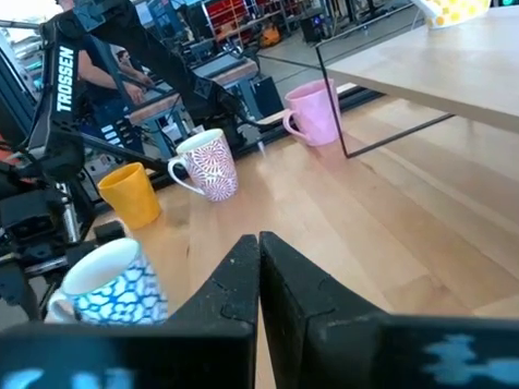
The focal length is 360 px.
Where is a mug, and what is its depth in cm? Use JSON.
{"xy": [204, 158], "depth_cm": 56.7}
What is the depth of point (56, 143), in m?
0.457
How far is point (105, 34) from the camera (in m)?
0.558
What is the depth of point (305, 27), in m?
5.049
